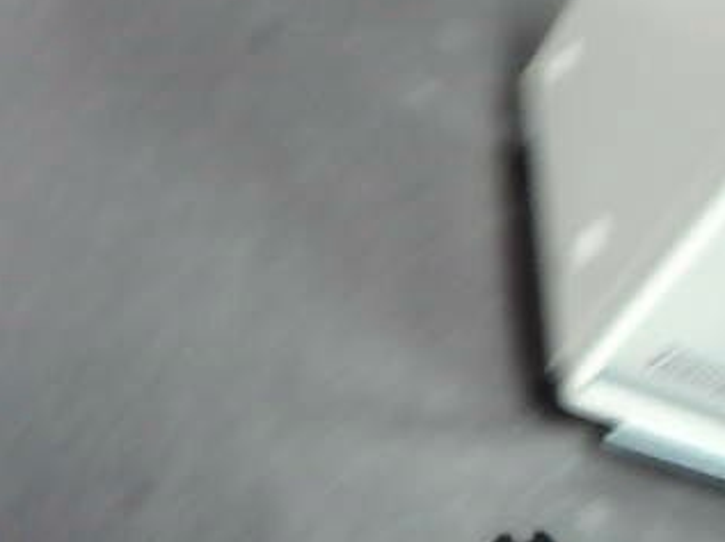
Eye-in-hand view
How far from the camera would you say the point at 314,138 is (inches)?
17.5 in

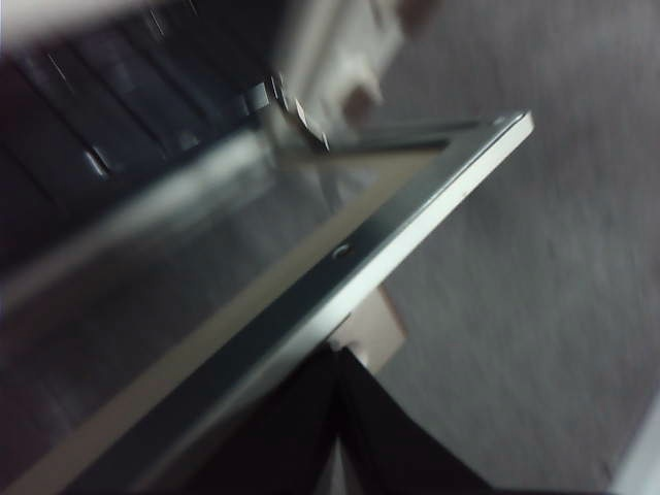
How far from the camera would you say the point at 446,443 is (inches)?
11.4 in

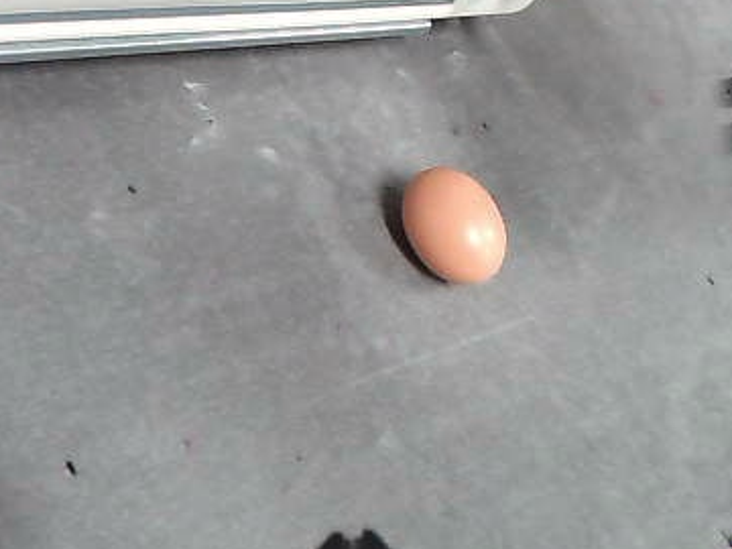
How far from the camera would you say the egg at 456,224 is (inches)?
16.9 in

